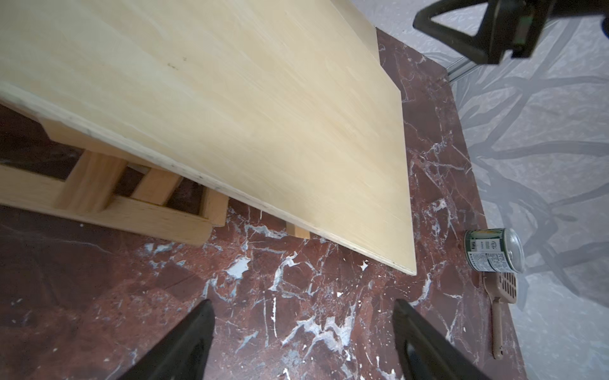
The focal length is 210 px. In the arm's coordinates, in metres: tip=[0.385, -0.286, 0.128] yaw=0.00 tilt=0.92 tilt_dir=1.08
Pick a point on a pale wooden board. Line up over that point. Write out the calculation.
Pale wooden board: at (246, 92)
Going straight down, the gripper lands at: (234, 285)
Error right in the image: about -0.023 m (as if seen from straight overhead; perspective puts the point's pixel right of the landing spot)
Error up in the image: about 0.132 m
Image right, in the arm's axes = (cos(yaw), sin(yaw)) = (cos(0.00), sin(0.00)) = (1.000, 0.000)
Image up, in the arm's axes = (-sin(yaw), cos(yaw)) = (0.000, 1.000)
Move = error right * image right + error up * image up = -0.023 * (1.000, 0.000) + 0.132 * (0.000, 1.000) = (-0.023, 0.132) m
Goal = tip + move = (0.385, -0.286) + (-0.023, 0.132) = (0.362, -0.154) m
Distance to move = sqrt((-0.023)^2 + 0.132^2) = 0.134 m
Already lined up (within 0.02 m)? 0.134 >= 0.02, so no
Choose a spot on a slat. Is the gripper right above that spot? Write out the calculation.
Slat: at (159, 182)
Going straight down, the gripper lands at: (234, 285)
Error right in the image: about -0.067 m
Error up in the image: about 0.069 m
Image right, in the arm's axes = (cos(yaw), sin(yaw)) = (cos(0.00), sin(0.00)) = (1.000, 0.000)
Image up, in the arm's axes = (-sin(yaw), cos(yaw)) = (0.000, 1.000)
Move = error right * image right + error up * image up = -0.067 * (1.000, 0.000) + 0.069 * (0.000, 1.000) = (-0.067, 0.069) m
Goal = tip + move = (0.385, -0.286) + (-0.067, 0.069) = (0.318, -0.217) m
Distance to move = sqrt((-0.067)^2 + 0.069^2) = 0.096 m
Lined up (within 0.02 m)? 0.096 >= 0.02, so no
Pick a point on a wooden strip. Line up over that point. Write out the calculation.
Wooden strip: at (94, 177)
Going straight down, the gripper lands at: (234, 285)
Error right in the image: about -0.098 m
Error up in the image: about 0.062 m
Image right, in the arm's axes = (cos(yaw), sin(yaw)) = (cos(0.00), sin(0.00)) = (1.000, 0.000)
Image up, in the arm's axes = (-sin(yaw), cos(yaw)) = (0.000, 1.000)
Move = error right * image right + error up * image up = -0.098 * (1.000, 0.000) + 0.062 * (0.000, 1.000) = (-0.098, 0.062) m
Goal = tip + move = (0.385, -0.286) + (-0.098, 0.062) = (0.287, -0.224) m
Distance to move = sqrt((-0.098)^2 + 0.062^2) = 0.116 m
Already lined up (within 0.02 m)? 0.116 >= 0.02, so no
